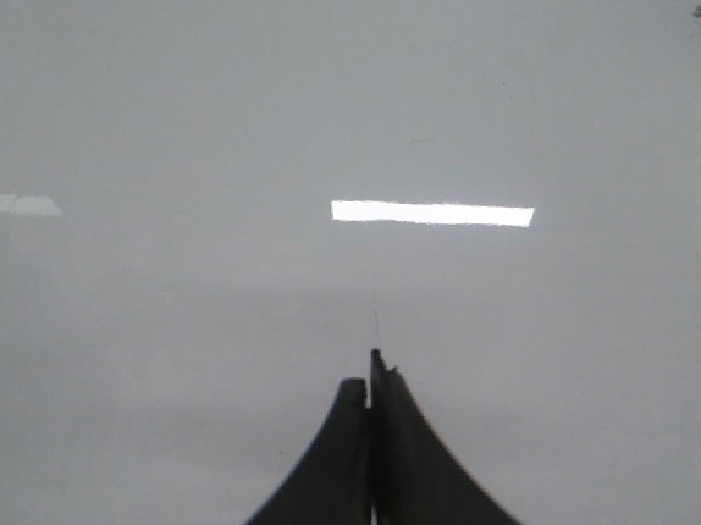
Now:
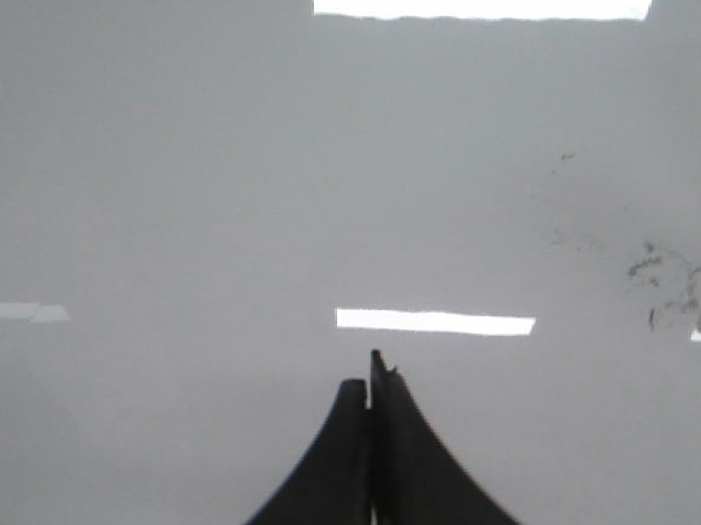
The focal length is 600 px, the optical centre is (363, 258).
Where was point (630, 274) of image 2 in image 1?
[696, 15]
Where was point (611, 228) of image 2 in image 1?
out of view
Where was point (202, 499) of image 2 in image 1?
[165, 298]
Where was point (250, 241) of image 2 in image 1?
out of view
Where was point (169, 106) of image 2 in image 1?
out of view
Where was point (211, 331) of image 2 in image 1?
[165, 98]
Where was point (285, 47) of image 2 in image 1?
out of view
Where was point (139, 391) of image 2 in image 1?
[80, 173]
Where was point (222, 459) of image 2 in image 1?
[187, 251]
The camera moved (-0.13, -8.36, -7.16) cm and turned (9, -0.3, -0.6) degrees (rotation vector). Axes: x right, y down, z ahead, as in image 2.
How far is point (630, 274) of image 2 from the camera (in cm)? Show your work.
Match in image 1: (696, 15)
Lens distortion: small
Corrected for the turn = (696, 15) rotated by (-9, 0.3, 0.6) degrees = (686, 122)
Parallax in y = 122 - 274 = -152 px
Pixels from centre = 122 - 258 = -136 px
Depth = (focal length * move down - pixels from centre * move ahead) / parallax = (600 * (-8.36) - (-136) * (-7.16)) / (-152) = (-5016 - 973.76) / (-152) = -5989.76 / (-152) = 39.4 cm
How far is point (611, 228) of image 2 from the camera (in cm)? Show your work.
Match in image 1: out of view, so can't triangulate
Depth ≈ 40.4 cm
